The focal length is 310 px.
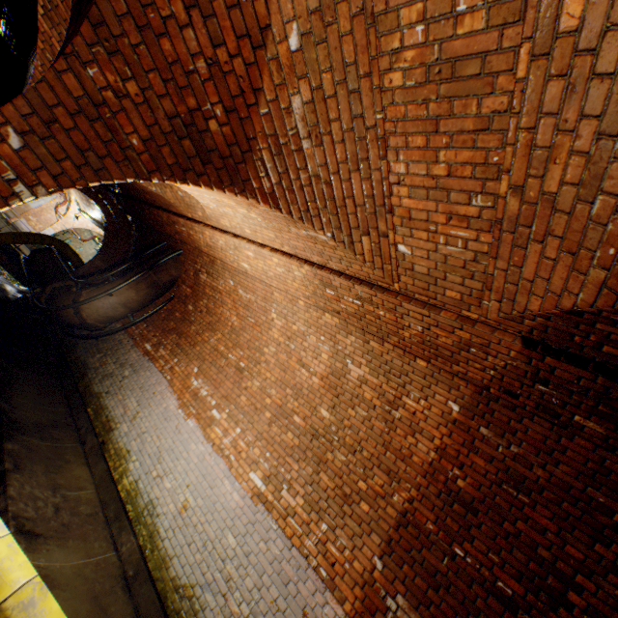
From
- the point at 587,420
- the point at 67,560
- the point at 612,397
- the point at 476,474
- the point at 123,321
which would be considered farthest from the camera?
the point at 123,321

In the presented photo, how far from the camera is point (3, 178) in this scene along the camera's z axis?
2291mm

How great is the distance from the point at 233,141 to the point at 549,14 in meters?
2.15

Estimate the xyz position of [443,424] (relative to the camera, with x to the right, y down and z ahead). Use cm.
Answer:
(163, 140, 374)

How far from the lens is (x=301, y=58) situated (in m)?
2.17

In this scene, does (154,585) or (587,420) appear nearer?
(587,420)

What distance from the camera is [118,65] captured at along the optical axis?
2260mm

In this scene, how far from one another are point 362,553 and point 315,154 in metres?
4.59

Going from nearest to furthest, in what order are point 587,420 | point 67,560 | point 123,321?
point 587,420, point 67,560, point 123,321

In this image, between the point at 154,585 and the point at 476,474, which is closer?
the point at 476,474

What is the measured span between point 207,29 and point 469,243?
2428mm

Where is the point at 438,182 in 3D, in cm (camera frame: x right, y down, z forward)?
(93, -90, 220)

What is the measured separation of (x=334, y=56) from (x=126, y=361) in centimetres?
824

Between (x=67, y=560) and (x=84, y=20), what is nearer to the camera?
(x=84, y=20)

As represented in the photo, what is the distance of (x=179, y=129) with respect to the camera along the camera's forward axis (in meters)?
2.57

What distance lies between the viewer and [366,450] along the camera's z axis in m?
4.41

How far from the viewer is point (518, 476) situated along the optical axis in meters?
3.23

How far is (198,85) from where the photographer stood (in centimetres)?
239

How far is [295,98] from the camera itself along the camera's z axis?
7.72ft

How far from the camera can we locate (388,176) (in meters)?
2.46

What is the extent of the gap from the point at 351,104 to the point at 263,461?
4998 mm

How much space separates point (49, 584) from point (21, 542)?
63 cm

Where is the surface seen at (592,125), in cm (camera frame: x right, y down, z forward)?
(129, -84, 140)
